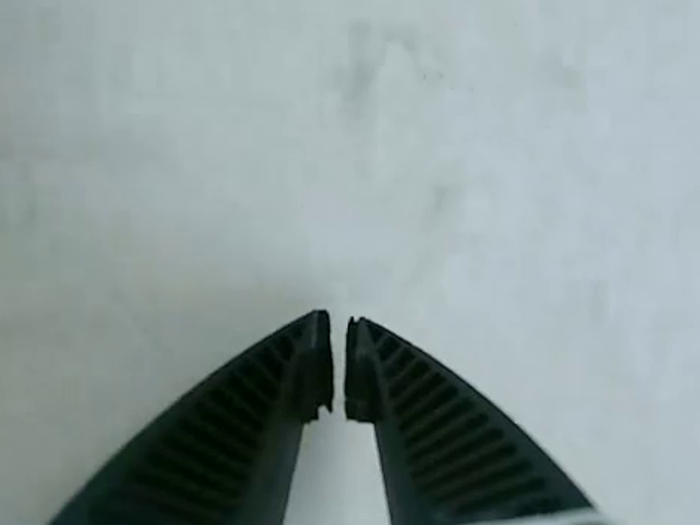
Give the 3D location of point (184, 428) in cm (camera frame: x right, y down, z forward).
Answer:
(-2.4, 2.5, 10.1)

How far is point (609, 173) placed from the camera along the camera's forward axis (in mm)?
179

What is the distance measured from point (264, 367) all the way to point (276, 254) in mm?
50

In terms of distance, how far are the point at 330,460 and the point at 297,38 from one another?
0.10 meters

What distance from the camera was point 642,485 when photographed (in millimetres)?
179

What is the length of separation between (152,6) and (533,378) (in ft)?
0.44

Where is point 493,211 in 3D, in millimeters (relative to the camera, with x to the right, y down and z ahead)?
(37, -13, 174)

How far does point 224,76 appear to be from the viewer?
16.5cm

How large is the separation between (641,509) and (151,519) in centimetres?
14.3

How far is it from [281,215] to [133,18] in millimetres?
59

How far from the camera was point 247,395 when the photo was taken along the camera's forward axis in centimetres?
11.1

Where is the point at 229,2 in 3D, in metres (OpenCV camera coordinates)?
(-0.029, -0.064, 0.166)

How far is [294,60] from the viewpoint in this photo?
0.17 metres

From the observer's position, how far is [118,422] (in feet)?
0.52

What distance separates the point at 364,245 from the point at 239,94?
0.157ft

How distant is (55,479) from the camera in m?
0.16

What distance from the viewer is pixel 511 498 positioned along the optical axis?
88mm

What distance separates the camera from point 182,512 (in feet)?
0.28
